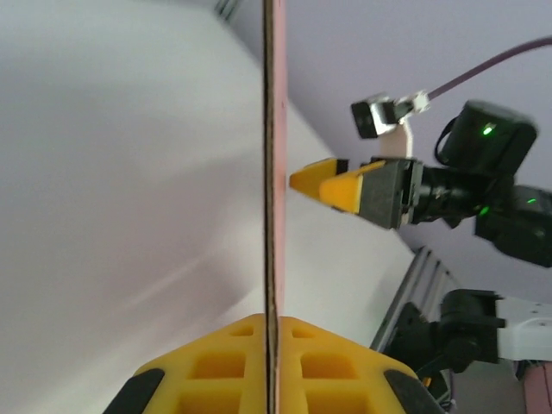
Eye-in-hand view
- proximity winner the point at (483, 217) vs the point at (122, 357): point at (122, 357)
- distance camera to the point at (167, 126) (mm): 481
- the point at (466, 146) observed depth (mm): 325
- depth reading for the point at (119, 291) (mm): 321
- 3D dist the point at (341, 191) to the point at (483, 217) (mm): 166
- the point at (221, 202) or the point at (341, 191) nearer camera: point at (341, 191)
